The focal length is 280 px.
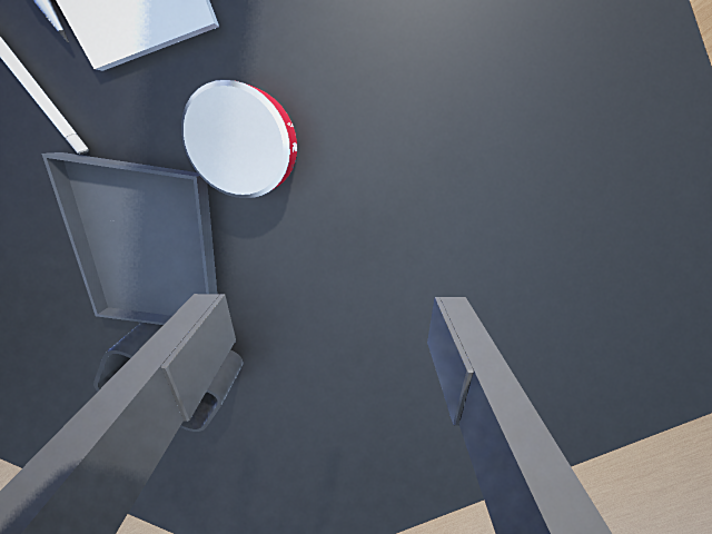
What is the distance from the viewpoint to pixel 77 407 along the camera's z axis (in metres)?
0.416

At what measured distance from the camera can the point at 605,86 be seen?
0.222m

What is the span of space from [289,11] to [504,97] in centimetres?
17.9

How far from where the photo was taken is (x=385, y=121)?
0.238 meters

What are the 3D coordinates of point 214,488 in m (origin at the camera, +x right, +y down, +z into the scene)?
(-0.255, 0.399, 0.503)

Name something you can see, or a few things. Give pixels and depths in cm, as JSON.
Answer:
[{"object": "pen", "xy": [41, 98], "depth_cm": 23.1}, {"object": "tray", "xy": [136, 234], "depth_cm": 28.7}, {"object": "can", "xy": [238, 138], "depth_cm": 21.5}]

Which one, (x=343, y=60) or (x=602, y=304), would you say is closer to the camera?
(x=343, y=60)

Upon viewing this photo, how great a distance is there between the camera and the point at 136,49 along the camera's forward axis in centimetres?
21.5

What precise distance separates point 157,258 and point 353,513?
1.847 ft

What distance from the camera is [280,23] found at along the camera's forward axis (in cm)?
21.1

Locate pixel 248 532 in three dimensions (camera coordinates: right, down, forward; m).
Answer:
(-0.220, 0.543, 0.571)

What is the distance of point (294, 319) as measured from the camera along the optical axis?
0.332 meters

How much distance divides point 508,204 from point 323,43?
0.689 ft

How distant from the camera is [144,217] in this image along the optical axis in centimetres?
27.9

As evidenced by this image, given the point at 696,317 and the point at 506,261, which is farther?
the point at 696,317

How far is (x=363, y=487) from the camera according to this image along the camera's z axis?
0.486 m

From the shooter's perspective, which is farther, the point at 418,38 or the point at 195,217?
the point at 195,217

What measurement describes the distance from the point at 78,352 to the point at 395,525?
613 millimetres
